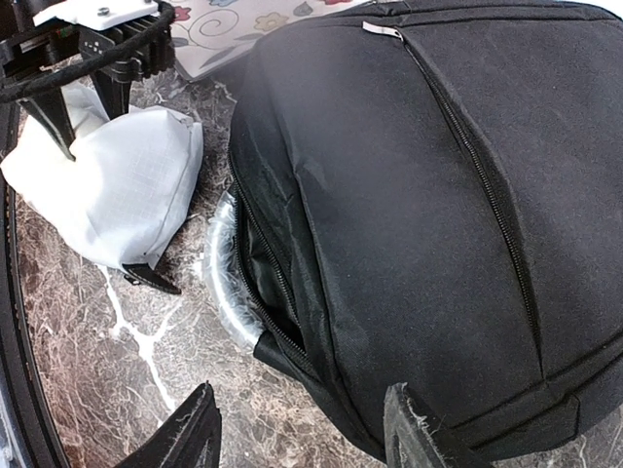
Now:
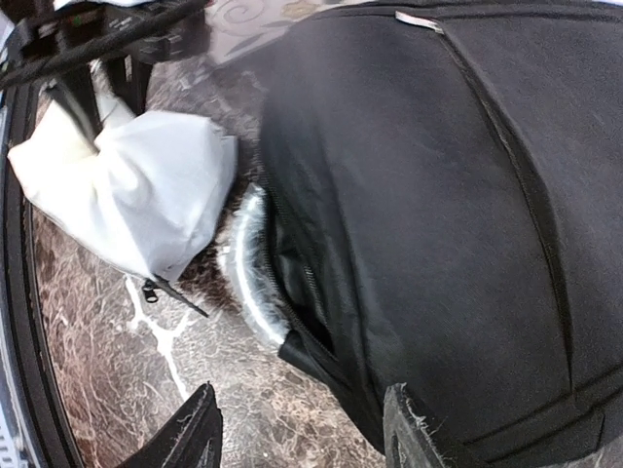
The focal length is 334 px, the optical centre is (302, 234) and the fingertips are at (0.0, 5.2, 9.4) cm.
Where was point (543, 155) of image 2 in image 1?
[504, 153]
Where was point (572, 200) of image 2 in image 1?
[534, 194]
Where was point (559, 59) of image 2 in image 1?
[520, 60]
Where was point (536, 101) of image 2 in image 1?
[497, 102]
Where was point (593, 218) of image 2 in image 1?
[555, 211]
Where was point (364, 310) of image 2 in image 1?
[330, 306]
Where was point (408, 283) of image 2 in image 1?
[371, 279]
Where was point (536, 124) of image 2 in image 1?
[497, 123]
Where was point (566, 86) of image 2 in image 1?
[526, 85]
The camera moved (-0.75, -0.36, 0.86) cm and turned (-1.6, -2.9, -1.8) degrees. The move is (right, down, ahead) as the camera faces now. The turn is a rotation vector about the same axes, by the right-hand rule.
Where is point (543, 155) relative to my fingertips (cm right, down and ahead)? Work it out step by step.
Match in image 1: (504, 153)
Lens distortion: too large to triangulate
Estimated depth ~ 15.0 cm
Right of the camera ~ 13.5 cm
Down from the camera ~ -4.4 cm
From the fingertips = (right, down, depth) - fingertips = (13.5, -4.4, 15.0) - (0.0, 5.2, 9.4) = (13.5, -9.6, 5.6) cm
Between the fingers? no
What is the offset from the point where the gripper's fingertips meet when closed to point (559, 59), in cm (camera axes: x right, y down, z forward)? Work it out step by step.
Match in image 1: (520, 60)
Lens distortion: too large to triangulate
Estimated depth ~ 16.9 cm
Right of the camera ~ 18.6 cm
Down from the camera ~ -12.6 cm
From the fingertips = (right, down, depth) - fingertips = (18.6, -12.6, 16.9) - (0.0, 5.2, 9.4) = (18.6, -17.8, 7.5) cm
Between the fingers? no
